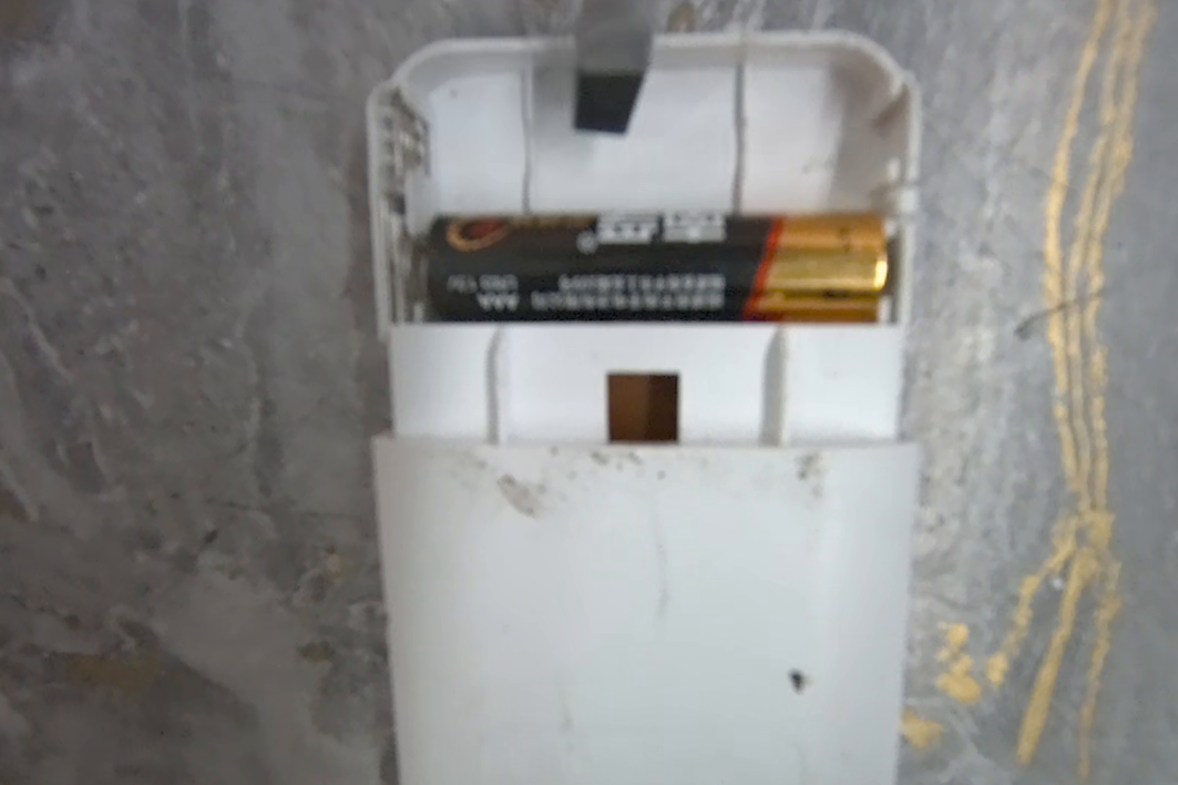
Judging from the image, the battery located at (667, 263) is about 44 millimeters long.
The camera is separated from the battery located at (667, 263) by 70 millimeters.
